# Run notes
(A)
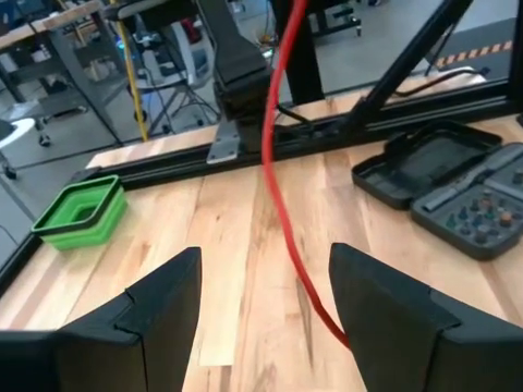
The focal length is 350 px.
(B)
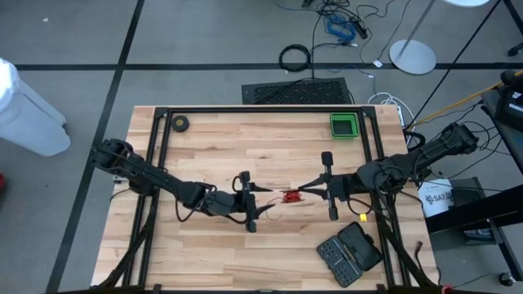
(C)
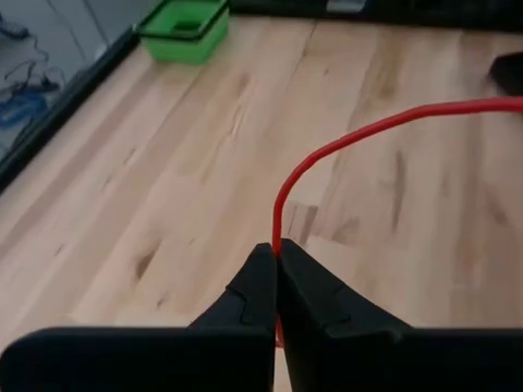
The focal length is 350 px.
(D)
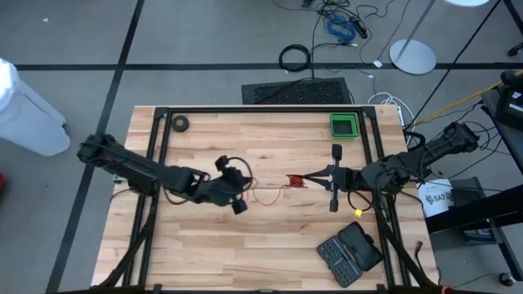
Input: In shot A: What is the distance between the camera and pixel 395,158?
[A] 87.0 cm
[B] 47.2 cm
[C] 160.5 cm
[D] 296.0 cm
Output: B
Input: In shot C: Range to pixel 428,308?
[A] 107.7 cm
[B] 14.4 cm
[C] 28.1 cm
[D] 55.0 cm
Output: C
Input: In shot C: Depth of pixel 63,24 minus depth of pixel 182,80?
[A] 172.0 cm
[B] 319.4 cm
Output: A
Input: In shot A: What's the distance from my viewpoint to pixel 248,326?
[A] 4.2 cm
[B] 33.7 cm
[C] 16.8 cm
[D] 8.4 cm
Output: B
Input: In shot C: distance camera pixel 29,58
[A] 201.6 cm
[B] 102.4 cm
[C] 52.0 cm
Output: A
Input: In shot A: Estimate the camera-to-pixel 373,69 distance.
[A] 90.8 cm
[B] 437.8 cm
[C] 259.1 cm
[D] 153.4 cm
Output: C
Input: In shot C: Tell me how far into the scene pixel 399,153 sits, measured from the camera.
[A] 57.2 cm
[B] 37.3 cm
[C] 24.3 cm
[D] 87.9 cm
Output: B
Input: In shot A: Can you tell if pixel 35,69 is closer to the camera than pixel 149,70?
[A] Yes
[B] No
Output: B
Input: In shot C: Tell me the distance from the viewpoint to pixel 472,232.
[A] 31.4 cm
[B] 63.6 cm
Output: A
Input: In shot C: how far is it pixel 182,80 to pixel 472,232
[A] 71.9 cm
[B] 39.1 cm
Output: B
